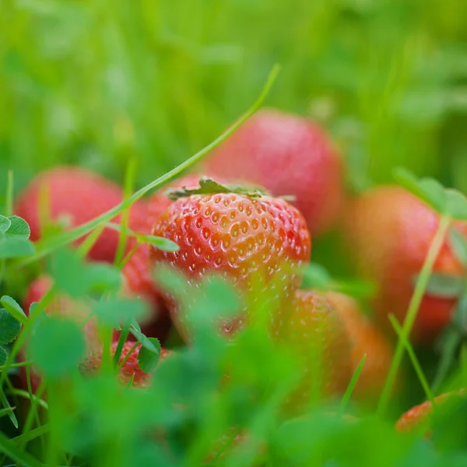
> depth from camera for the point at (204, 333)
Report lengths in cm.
The camera is 16.7 cm from the point at (204, 333).
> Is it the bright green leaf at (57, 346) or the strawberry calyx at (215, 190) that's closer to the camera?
It looks like the bright green leaf is nearer.
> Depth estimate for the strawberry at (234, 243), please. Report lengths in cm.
21.6 cm from the camera.
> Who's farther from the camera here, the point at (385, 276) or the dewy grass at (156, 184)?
My answer is the point at (385, 276).
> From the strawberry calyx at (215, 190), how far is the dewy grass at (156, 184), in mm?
26 mm or so.
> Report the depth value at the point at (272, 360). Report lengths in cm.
Depth: 16.6 cm.
